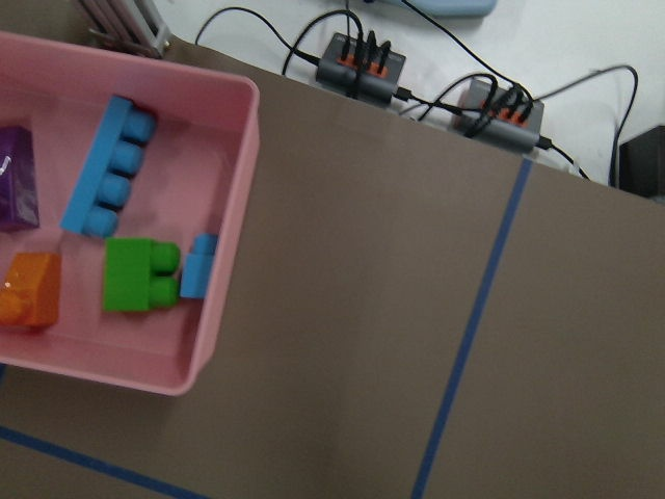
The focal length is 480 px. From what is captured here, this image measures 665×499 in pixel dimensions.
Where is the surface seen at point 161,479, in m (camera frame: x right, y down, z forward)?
(-0.152, 0.205, 0.425)

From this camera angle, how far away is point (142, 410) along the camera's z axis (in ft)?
1.414

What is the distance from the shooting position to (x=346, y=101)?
471 millimetres

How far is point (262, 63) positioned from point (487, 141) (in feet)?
0.930

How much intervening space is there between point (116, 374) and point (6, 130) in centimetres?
25.4

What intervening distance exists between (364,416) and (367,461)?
0.039 m

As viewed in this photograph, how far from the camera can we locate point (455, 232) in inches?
18.16

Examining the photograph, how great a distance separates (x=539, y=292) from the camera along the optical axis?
1.502 ft

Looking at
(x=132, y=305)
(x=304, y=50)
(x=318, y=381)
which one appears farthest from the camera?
(x=304, y=50)

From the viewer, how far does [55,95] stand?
1.497 feet

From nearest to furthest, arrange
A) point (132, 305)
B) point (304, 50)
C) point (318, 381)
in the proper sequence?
point (132, 305), point (318, 381), point (304, 50)

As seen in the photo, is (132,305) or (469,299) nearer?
(132,305)

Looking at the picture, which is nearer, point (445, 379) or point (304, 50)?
point (445, 379)

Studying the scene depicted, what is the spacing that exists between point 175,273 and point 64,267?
10.2 cm

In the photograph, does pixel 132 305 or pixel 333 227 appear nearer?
pixel 132 305

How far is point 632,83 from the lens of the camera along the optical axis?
23.62 inches

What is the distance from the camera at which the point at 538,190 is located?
18.47 inches

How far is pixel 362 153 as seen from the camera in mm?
466

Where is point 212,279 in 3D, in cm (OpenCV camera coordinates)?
(-8.7, 2.2, 34.6)

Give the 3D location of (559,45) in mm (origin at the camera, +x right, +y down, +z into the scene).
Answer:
(284, -255, 603)

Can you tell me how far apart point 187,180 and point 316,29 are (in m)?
0.272

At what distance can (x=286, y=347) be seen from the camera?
0.442 meters

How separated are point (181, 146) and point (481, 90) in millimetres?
349
